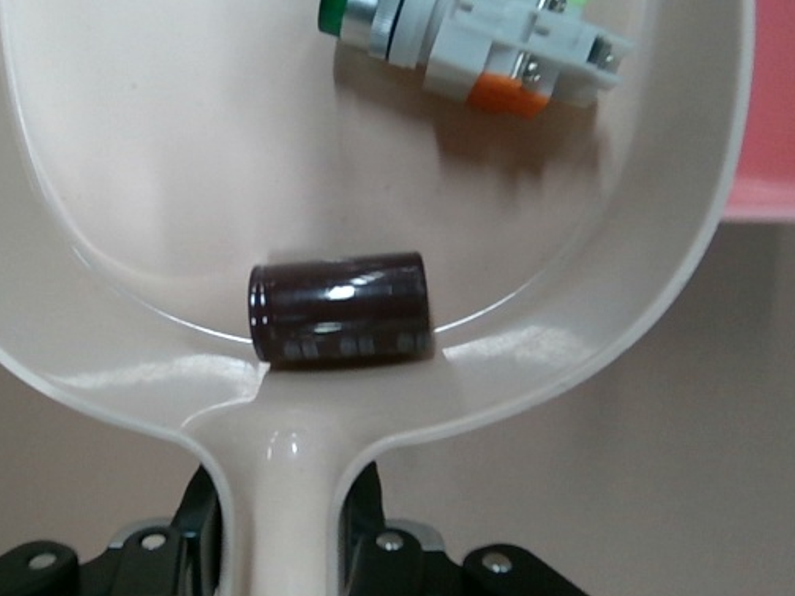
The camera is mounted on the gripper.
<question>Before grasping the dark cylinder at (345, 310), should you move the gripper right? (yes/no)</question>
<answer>yes</answer>
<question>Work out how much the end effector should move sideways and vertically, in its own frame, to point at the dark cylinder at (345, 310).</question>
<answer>right: 1.7 cm; up: 5.3 cm</answer>
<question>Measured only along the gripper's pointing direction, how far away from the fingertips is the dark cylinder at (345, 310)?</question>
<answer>2.1 cm</answer>
